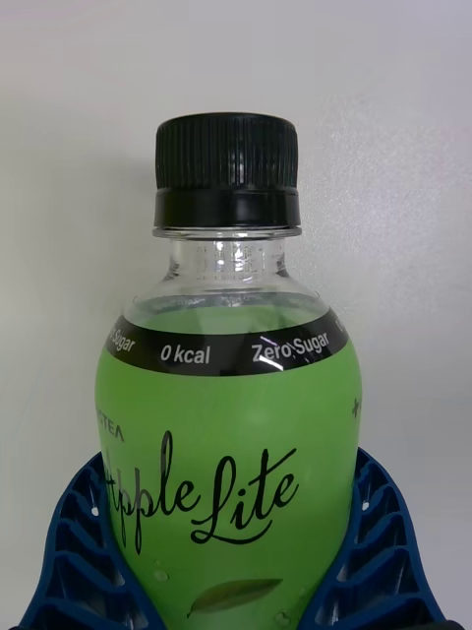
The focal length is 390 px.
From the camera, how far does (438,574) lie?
0.169 metres

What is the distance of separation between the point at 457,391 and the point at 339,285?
2.56 inches

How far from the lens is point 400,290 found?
14.8cm

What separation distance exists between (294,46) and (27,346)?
0.152 m

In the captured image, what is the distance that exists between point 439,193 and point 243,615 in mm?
146

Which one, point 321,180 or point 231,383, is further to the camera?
point 321,180

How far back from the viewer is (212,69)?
5.37 inches

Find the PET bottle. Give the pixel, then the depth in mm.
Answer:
(230, 434), 78 mm

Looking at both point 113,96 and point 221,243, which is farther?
point 113,96

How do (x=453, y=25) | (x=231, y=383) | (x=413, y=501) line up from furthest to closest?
(x=413, y=501) → (x=453, y=25) → (x=231, y=383)

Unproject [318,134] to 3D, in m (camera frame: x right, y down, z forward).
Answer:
(0.030, -0.066, 0.140)

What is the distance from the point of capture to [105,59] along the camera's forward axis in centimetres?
13.5

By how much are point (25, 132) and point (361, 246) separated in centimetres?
13.1

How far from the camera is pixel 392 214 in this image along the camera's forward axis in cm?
14.3

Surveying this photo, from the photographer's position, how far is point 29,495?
0.170 metres

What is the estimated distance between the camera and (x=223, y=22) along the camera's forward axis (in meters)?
0.133

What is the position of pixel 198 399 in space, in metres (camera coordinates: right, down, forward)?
(-0.007, 0.017, 0.079)

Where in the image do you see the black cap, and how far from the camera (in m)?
(226, 166), 0.084 m

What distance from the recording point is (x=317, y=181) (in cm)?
14.3
